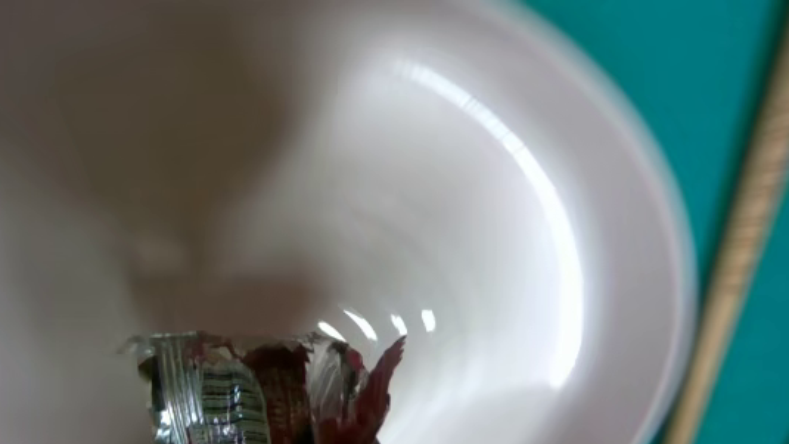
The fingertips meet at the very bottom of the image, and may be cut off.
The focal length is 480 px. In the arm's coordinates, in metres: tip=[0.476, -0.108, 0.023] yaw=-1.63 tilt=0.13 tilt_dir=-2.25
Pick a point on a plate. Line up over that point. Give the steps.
Plate: at (365, 171)
Spot straight below the gripper: (324, 354)
Error right in the picture ≈ 0.008 m
Error up in the picture ≈ 0.046 m
Picture right, in the arm's axes = (cos(yaw), sin(yaw)) = (cos(-1.63), sin(-1.63)) = (-0.059, -0.998)
Picture up, in the arm's axes = (-sin(yaw), cos(yaw)) = (0.998, -0.059)
Move = error right × picture right + error up × picture up = 0.008 × (-0.059, -0.998) + 0.046 × (0.998, -0.059) = (0.045, -0.011) m
New position = tip + move = (0.476, -0.108) + (0.045, -0.011) = (0.521, -0.119) m
Distance to move = √(0.045² + (-0.011)²) = 0.046 m
Lined up already (within 0.02 m)? 0.046 ≥ 0.02, so no
